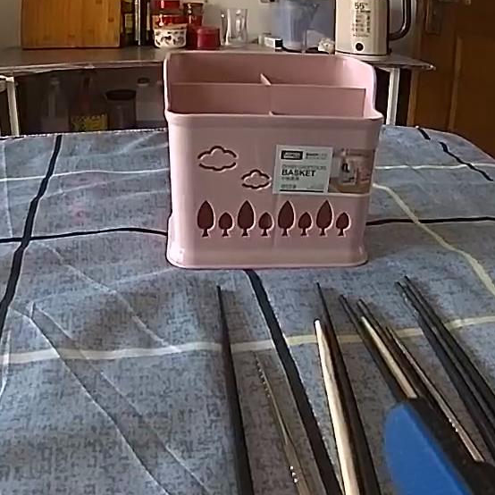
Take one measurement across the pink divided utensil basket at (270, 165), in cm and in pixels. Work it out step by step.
Physical size ~ 14.1 cm
Opposite edges: (169, 160), (376, 158)
Apparent size = sqrt((376 - 169)**2 + (160 - 158)**2) = 207 px
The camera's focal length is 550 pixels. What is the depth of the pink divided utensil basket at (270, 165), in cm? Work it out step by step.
Depth = focal length * physical size / apparent size = 550 * 14.1 / 207 = 37.5 cm
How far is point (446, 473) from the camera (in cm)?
8.1
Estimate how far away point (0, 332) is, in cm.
31.1
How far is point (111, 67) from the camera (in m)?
1.256
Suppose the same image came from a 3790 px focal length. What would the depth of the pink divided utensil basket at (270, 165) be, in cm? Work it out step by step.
Depth = focal length * physical size / apparent size = 3790 * 14.1 / 207 = 258.2 cm
